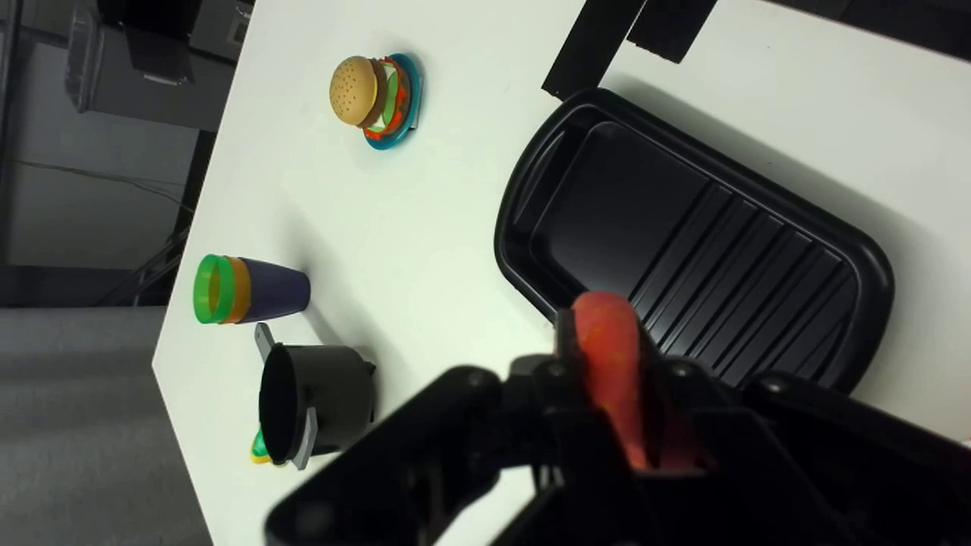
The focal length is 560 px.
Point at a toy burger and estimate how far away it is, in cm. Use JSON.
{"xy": [375, 84], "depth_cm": 54.4}
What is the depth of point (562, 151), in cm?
42.2
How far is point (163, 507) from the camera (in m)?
1.36
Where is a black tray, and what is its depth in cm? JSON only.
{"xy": [639, 218], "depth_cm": 39.0}
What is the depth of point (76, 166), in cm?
244.7
